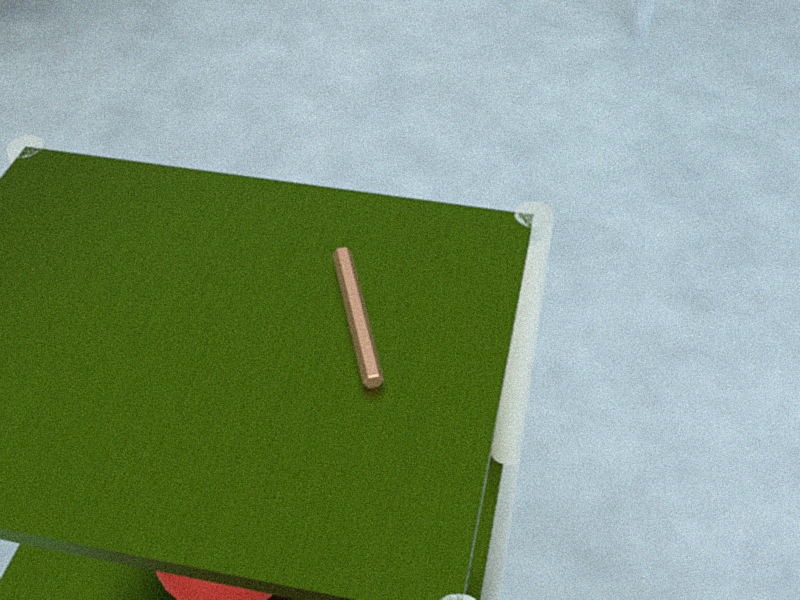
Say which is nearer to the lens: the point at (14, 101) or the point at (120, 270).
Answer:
the point at (120, 270)
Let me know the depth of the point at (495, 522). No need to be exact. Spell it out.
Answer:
seventy centimetres
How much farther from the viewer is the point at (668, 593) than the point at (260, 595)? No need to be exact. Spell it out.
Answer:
twenty-seven centimetres
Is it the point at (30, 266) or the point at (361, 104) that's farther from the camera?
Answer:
the point at (361, 104)
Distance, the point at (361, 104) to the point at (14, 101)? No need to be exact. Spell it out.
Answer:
forty-seven centimetres
